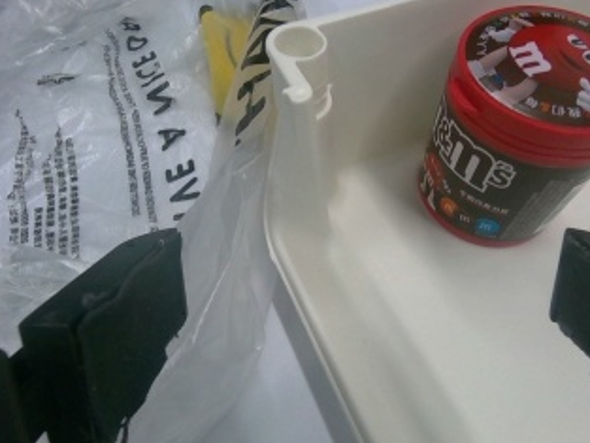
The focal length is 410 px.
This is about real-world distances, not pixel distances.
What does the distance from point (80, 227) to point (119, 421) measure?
0.146 metres

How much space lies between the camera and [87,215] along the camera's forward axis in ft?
0.630

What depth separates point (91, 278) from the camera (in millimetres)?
65

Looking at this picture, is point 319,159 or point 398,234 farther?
point 398,234

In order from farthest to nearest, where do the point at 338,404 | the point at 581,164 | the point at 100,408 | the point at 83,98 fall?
the point at 83,98, the point at 338,404, the point at 581,164, the point at 100,408

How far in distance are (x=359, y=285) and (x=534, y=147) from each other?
83 mm

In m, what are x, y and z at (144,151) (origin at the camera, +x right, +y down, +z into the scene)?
(-0.074, -0.035, 0.211)

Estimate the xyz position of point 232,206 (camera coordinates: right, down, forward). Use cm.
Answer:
(-1.9, -0.5, 12.8)

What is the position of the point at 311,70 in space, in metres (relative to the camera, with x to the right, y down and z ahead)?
(0.006, -0.047, 0.128)

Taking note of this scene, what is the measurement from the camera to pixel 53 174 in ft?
0.668

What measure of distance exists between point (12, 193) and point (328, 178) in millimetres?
144

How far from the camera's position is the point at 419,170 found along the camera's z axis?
0.187 metres

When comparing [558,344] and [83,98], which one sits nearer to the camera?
[558,344]

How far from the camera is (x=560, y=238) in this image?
17.4cm

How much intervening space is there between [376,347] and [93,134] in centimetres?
17.2

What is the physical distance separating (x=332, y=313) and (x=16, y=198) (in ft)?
0.498

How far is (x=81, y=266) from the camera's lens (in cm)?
16.2

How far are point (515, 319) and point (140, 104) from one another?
0.683 feet

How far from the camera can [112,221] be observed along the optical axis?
190 millimetres

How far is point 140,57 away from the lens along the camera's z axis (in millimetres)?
240

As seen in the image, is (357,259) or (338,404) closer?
(338,404)

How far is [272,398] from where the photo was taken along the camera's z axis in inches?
5.84

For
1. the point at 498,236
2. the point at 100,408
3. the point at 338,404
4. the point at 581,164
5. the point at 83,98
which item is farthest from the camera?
the point at 83,98
